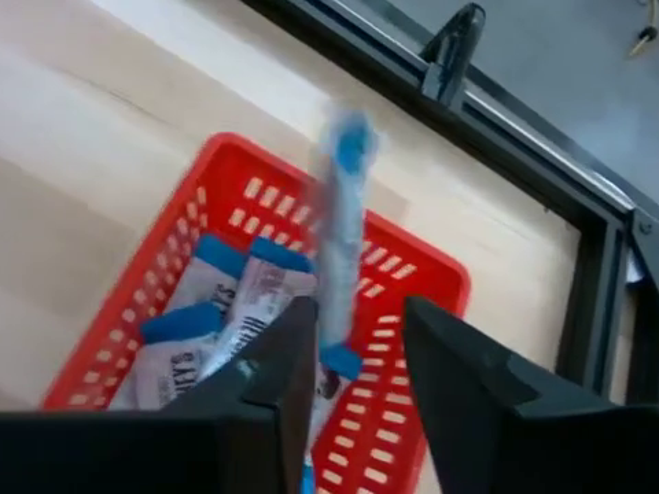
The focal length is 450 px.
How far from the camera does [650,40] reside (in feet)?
6.791

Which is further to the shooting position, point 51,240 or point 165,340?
point 51,240

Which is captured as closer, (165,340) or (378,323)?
(165,340)

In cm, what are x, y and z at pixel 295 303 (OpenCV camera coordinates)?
(-0.7, 1.2, 9.8)

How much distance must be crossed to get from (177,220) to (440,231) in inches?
5.90

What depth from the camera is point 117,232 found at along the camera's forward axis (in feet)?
0.622

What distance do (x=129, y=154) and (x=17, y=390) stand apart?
4.12 inches

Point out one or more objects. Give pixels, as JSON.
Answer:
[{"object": "blue-and-white bar", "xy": [341, 206]}, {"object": "red basket", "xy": [431, 297]}]

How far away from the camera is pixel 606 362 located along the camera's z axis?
0.243m

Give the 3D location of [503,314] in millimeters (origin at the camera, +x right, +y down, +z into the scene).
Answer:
(97, 38, 249)

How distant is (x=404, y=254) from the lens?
0.589 feet

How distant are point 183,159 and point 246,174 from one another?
59 mm

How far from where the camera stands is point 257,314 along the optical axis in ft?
0.527

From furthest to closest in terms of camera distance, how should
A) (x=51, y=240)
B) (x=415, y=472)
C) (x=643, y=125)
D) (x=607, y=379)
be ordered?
(x=643, y=125) → (x=607, y=379) → (x=51, y=240) → (x=415, y=472)

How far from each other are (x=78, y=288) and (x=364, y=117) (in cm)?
16.7

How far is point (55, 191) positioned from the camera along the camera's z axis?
185 mm

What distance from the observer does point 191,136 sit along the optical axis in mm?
213

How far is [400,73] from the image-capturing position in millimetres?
250
